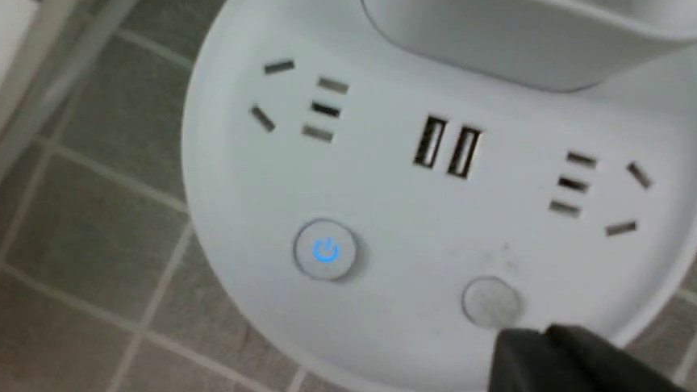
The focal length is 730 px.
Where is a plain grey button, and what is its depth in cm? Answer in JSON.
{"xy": [490, 301], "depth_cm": 17.8}
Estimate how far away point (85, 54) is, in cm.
19.7
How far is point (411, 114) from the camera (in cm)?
17.9
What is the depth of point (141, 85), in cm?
21.0
